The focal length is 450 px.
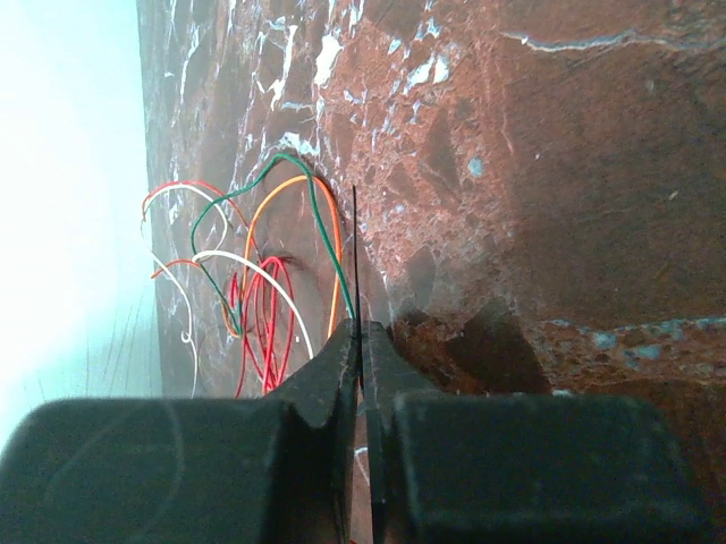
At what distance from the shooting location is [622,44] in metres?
0.078

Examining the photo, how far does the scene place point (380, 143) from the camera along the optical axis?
14.4 centimetres

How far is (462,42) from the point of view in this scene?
111 millimetres

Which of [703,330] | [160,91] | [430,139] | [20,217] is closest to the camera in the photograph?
[703,330]

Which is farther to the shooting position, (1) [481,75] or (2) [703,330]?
(1) [481,75]

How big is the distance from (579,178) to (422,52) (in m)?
0.062

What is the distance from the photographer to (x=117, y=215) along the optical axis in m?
0.652

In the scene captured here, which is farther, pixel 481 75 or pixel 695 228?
pixel 481 75

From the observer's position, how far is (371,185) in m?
0.149

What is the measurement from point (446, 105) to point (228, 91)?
0.210 meters

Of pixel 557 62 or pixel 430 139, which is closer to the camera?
pixel 557 62

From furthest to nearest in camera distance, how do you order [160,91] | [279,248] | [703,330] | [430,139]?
1. [160,91]
2. [279,248]
3. [430,139]
4. [703,330]

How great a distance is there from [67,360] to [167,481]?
28.55 inches

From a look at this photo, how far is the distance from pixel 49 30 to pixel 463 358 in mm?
768

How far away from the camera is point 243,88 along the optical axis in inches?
10.11

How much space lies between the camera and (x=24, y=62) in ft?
1.964

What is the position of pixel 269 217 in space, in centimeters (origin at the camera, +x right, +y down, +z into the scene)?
(-5.1, -3.1, 23.4)

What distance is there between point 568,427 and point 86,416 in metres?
0.039

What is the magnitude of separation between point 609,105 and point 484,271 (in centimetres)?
4.4

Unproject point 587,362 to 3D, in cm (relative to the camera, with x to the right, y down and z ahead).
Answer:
(4.4, 1.7, 8.8)

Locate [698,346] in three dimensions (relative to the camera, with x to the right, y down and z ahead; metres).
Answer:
(0.054, 0.011, 0.071)

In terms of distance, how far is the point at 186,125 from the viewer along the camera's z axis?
0.396 meters

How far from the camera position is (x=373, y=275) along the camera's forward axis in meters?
0.152
